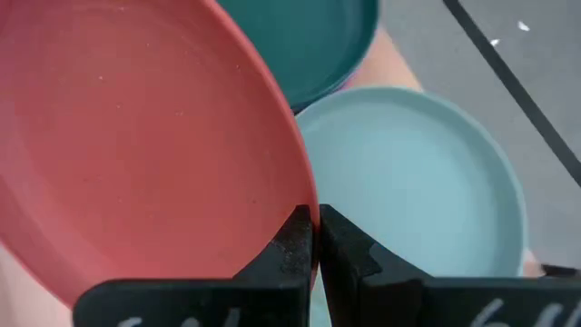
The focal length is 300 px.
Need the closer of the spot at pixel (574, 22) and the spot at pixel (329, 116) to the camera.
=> spot at pixel (329, 116)
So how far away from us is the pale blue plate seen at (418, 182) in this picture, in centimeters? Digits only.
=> 23.2
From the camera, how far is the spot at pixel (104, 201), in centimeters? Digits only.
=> 15.7
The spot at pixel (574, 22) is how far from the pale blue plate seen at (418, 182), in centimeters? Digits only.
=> 212.6
